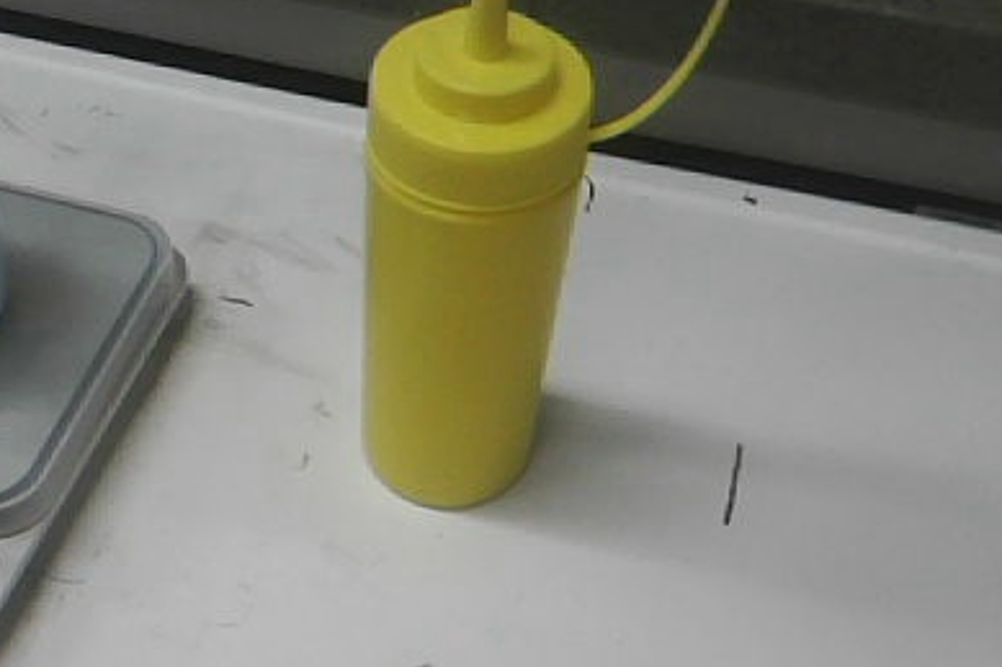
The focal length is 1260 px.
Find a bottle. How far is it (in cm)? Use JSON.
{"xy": [480, 93], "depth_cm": 32.4}
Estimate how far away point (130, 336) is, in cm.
46.1
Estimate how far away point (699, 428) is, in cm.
48.3
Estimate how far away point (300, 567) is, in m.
0.44
